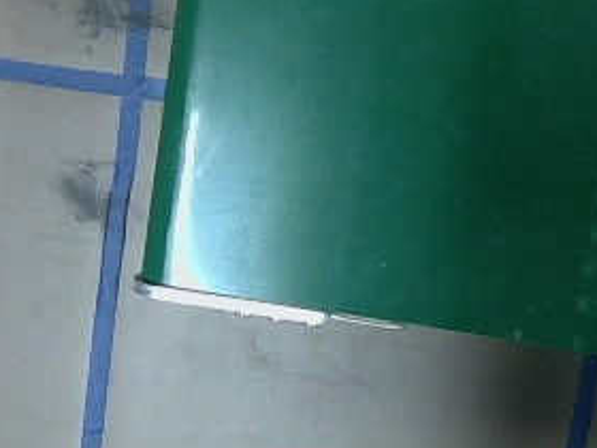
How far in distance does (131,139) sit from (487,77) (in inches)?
7.02

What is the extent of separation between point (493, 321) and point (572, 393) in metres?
0.101

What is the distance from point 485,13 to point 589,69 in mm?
49

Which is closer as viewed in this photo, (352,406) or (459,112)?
(459,112)

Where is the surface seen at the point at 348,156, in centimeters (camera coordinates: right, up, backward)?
(2.1, 2.8, -40.8)

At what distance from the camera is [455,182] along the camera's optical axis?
0.405 m

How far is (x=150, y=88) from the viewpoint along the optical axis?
1.566 ft

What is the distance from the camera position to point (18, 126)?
486 mm

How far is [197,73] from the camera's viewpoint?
1.338 feet

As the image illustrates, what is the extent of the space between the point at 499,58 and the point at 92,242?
0.218 meters

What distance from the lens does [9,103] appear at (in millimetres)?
485

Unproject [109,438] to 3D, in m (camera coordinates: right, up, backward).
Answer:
(-0.093, -0.107, -0.508)

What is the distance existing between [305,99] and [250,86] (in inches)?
0.91

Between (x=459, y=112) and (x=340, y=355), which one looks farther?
(x=340, y=355)

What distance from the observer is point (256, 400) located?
1.632ft

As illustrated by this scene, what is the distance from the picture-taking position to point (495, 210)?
40.5 cm

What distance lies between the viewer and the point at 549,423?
0.486 m

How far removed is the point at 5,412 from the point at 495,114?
0.941 ft

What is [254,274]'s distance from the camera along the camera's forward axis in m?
0.417

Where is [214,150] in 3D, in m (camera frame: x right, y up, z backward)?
(-0.034, 0.030, -0.412)
